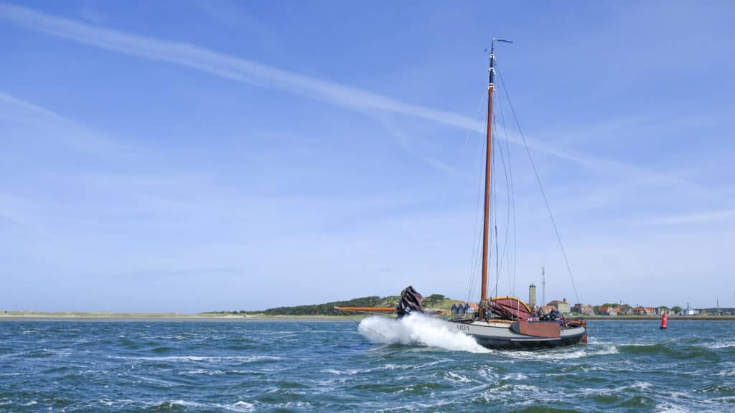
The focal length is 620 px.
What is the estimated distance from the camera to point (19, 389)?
2275 cm

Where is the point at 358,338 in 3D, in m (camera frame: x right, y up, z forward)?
(-0.84, -12.27, 57.53)

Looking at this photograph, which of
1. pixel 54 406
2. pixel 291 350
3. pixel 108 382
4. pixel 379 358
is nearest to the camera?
pixel 54 406

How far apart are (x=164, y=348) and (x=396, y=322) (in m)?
16.4

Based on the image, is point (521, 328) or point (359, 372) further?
point (521, 328)

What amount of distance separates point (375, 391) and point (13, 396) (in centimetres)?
1259

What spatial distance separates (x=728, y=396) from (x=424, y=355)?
1540cm

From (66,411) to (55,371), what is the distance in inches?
418

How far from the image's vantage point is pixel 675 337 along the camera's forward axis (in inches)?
2488

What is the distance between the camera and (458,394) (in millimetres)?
22141

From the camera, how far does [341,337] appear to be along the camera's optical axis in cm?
5997

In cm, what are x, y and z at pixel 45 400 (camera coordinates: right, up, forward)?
(-1082, -653, 2077)

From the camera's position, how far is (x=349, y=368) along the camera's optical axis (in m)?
29.9

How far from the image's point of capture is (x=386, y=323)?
40531 mm

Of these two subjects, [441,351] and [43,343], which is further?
[43,343]

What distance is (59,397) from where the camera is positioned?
842 inches

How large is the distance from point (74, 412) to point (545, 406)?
48.5 feet

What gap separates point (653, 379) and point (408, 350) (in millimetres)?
14398

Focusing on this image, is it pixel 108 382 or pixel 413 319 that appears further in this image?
pixel 413 319

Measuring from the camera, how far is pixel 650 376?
28250mm

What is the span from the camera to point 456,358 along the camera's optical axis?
1278 inches

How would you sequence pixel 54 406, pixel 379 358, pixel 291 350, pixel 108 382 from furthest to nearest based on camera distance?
pixel 291 350 → pixel 379 358 → pixel 108 382 → pixel 54 406

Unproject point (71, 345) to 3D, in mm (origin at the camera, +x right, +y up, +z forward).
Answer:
(-21043, -9922, 43906)
